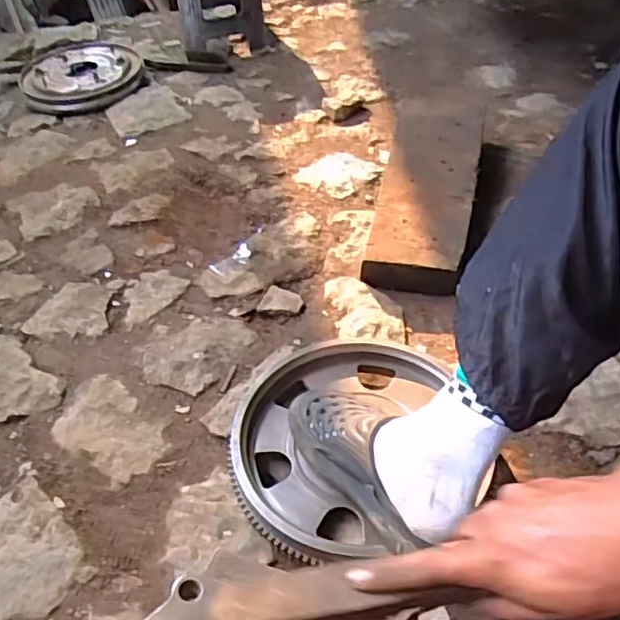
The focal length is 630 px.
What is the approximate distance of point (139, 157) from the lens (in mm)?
1339

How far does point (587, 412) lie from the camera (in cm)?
83.4

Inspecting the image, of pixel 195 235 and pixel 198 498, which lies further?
pixel 195 235

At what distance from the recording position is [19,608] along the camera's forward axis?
2.236 feet

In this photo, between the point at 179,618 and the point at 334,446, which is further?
the point at 334,446

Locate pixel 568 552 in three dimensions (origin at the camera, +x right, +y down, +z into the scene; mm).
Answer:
(146, 137, 356)

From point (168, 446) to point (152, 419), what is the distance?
0.054m

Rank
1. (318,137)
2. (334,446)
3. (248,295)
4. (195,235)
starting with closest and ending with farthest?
(334,446)
(248,295)
(195,235)
(318,137)

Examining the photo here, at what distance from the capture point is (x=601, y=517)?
1.174 ft

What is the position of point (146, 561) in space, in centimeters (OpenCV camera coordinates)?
(-19.2, 29.6, 72.4)

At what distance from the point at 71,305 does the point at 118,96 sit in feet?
2.269

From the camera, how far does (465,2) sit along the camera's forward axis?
1861mm

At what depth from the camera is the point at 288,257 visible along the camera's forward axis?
1.096m

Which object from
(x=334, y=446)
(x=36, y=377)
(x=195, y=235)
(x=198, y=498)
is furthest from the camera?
(x=195, y=235)

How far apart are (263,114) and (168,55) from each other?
43.9 centimetres

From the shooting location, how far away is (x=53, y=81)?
4.902 ft

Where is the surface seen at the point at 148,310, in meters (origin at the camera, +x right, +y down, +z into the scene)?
(-0.262, 0.001, 1.012)

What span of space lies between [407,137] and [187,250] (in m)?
0.444

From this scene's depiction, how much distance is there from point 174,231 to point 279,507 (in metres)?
0.625

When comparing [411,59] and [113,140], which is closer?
[113,140]

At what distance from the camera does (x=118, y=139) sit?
1393 millimetres

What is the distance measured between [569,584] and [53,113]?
1.447 meters

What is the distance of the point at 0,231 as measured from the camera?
46.28 inches
